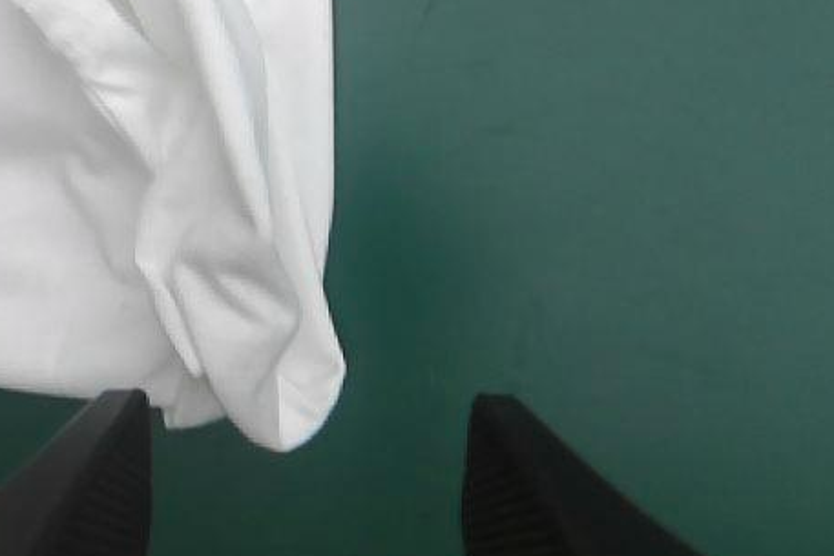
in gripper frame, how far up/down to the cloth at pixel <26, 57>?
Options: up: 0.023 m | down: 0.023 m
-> up: 0.023 m
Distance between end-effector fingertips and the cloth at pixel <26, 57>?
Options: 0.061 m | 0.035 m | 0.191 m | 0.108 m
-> 0.191 m
